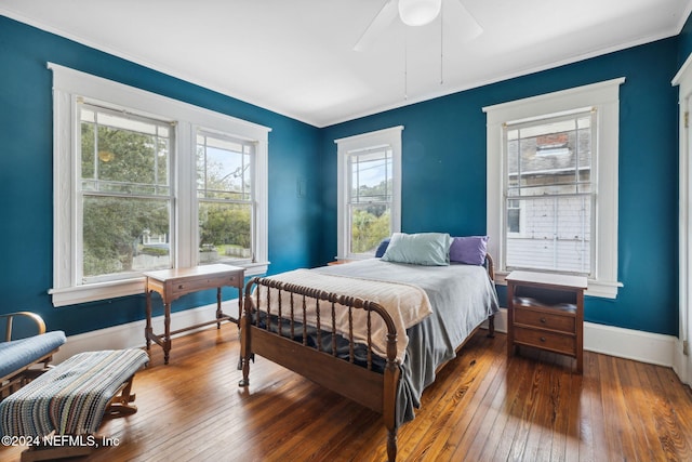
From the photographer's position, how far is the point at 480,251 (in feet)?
10.0

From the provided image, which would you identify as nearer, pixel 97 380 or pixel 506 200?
pixel 97 380

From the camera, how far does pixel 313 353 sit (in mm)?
1839

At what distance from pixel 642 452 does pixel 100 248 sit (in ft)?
13.3

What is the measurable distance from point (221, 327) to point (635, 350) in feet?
13.1

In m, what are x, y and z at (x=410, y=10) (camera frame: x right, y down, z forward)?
(0.36, -1.22, 1.66)

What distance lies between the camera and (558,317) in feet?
7.95

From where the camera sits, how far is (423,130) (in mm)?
3783

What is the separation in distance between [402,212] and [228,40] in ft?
8.63

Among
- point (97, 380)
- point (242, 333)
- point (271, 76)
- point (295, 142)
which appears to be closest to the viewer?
point (97, 380)

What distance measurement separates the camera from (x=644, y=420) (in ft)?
5.89

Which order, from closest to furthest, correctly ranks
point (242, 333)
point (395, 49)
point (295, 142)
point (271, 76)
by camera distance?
1. point (242, 333)
2. point (395, 49)
3. point (271, 76)
4. point (295, 142)

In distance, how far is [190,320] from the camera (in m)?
3.28

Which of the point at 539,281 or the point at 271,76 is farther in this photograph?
the point at 271,76

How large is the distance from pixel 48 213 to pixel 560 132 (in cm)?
461

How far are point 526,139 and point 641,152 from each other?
0.91 m

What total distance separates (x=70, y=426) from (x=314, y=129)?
4.29 meters

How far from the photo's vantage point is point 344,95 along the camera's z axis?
12.2ft

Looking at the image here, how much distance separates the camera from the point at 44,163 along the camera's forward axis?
238 cm

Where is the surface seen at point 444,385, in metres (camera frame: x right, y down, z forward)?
(0.73, 1.14, 2.21)

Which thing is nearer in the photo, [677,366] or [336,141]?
[677,366]

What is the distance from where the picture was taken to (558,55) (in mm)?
2812

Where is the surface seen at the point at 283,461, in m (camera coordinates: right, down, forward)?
(-0.31, 1.15, 1.50)
